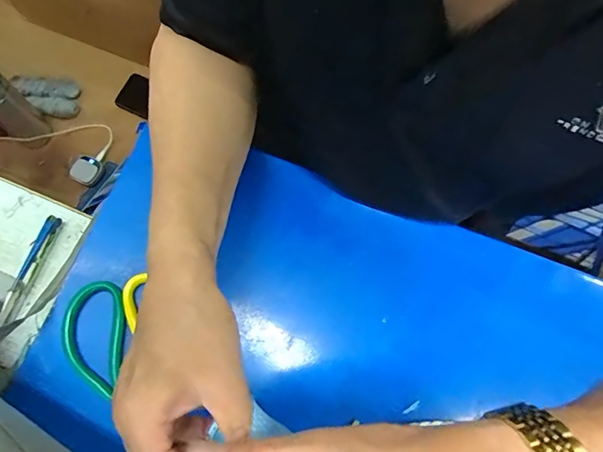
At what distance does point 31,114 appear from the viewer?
2.738 ft

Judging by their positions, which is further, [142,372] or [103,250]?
[103,250]

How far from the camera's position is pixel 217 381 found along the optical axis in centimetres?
21.6

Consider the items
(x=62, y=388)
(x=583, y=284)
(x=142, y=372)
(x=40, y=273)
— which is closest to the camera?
(x=142, y=372)

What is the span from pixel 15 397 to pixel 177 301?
0.207 m

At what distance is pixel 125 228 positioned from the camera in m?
0.380

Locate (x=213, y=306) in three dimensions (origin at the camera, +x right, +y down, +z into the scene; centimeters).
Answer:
(-5.0, 4.6, 23.2)

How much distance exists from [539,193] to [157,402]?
0.305m

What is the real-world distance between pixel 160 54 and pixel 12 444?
0.289 m

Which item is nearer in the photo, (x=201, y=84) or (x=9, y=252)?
(x=201, y=84)

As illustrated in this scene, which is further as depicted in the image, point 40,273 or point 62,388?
point 40,273

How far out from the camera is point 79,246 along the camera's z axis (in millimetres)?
375

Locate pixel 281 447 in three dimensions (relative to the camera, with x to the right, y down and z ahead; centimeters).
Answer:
(-0.9, 10.2, 19.0)

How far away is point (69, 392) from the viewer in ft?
1.096

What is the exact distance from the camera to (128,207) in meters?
0.386

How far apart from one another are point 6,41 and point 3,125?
37.8cm

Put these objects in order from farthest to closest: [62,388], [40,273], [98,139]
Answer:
[98,139] > [40,273] > [62,388]

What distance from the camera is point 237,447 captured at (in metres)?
0.188

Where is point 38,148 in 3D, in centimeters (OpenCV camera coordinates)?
(-54.1, -15.9, 79.7)

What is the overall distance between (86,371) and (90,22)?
625 millimetres

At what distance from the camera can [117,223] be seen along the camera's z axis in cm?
37.9

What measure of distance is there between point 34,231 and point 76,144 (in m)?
0.528

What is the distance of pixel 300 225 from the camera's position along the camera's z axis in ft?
1.391
